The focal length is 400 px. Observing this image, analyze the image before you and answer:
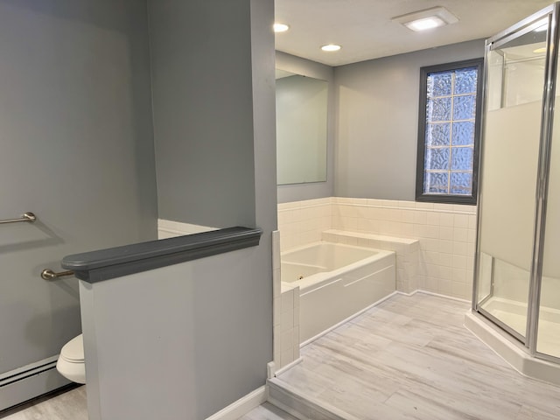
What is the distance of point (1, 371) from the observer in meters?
2.04

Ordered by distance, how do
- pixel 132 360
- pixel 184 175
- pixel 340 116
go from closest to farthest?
1. pixel 132 360
2. pixel 184 175
3. pixel 340 116

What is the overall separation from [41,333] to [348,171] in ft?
9.80

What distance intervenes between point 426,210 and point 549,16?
1.78 meters

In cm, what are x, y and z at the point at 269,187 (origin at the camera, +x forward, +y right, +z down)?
(207, -5, -12)

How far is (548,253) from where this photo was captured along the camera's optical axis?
7.24ft

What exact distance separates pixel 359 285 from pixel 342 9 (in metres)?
1.95

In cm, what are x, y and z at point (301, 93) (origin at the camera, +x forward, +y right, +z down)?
(380, 20, -110)

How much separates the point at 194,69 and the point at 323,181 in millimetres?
2181

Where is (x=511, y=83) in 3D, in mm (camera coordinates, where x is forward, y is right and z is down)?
(2662, 1534, -838)

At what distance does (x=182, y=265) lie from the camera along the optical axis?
1764mm

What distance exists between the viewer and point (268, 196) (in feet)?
6.79

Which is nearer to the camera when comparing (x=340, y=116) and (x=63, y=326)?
(x=63, y=326)

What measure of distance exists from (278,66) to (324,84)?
0.71 metres

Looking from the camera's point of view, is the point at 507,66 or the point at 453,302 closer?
the point at 507,66

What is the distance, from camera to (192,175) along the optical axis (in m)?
2.31

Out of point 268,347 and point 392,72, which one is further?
point 392,72

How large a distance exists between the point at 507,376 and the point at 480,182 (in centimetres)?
123

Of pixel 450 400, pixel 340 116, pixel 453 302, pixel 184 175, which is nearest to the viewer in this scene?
pixel 450 400

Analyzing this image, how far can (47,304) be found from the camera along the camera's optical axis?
86.2 inches

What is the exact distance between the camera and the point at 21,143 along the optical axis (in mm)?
2047

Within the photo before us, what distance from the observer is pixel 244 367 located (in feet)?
6.77

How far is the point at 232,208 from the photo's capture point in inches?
83.2
